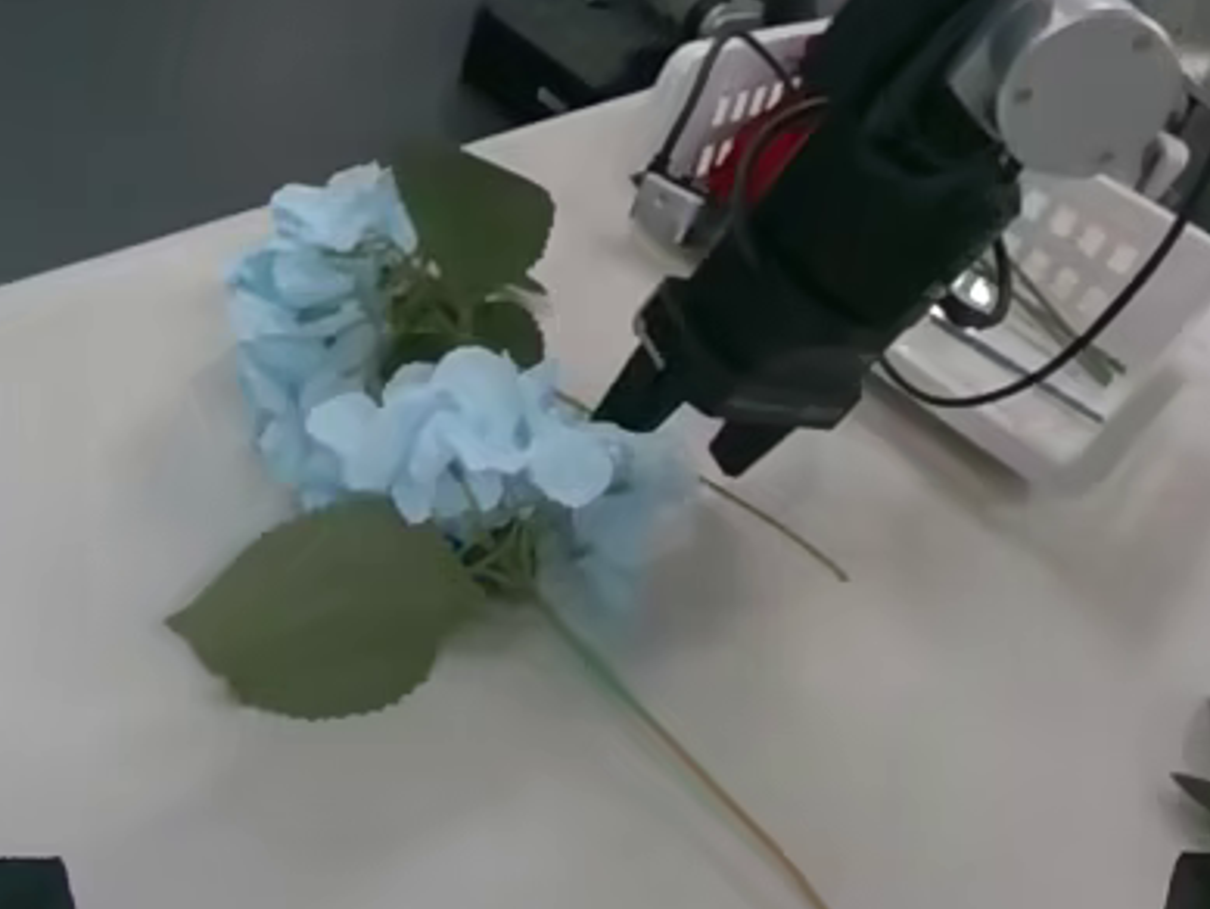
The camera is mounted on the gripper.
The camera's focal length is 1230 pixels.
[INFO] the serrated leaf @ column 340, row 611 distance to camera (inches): 18
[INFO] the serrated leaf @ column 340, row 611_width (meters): 0.09
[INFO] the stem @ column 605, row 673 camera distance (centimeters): 50
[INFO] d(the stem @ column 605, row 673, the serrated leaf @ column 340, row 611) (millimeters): 117
